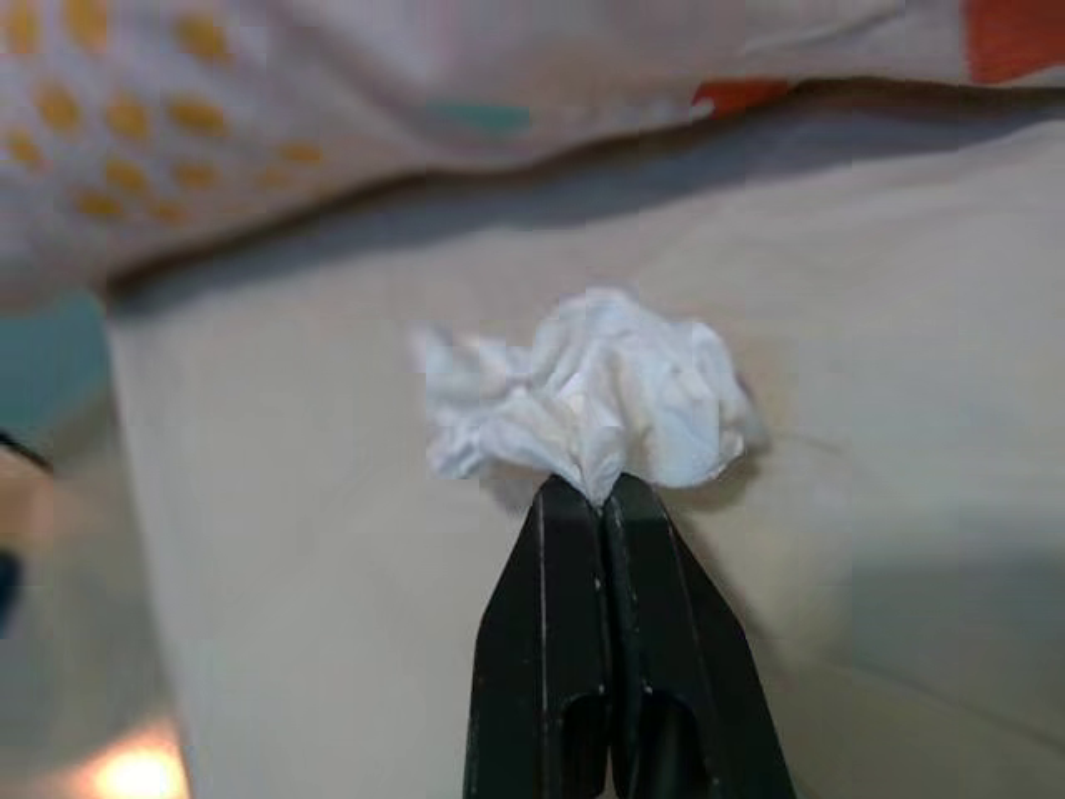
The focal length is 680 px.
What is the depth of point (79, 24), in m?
0.165
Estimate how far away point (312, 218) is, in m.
0.271
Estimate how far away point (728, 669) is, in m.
0.069
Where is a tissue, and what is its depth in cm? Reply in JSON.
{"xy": [583, 401], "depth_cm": 11.1}
